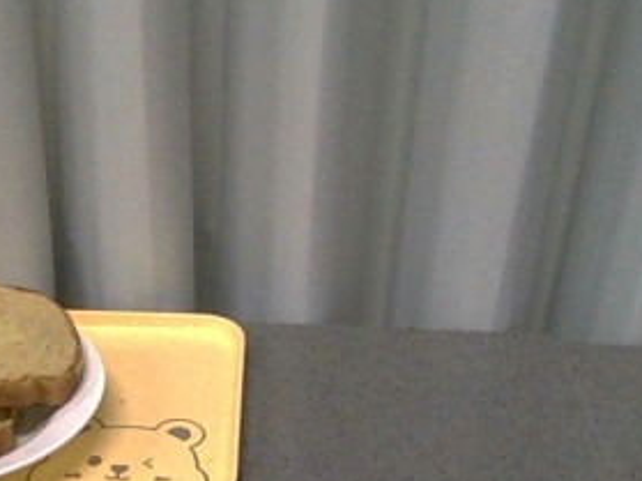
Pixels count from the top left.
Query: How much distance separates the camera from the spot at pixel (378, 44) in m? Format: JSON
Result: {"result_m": 0.682}
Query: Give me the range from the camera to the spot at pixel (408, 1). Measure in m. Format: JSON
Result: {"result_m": 0.678}
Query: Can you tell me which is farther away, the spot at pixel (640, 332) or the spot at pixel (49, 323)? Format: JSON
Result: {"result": "spot at pixel (640, 332)"}
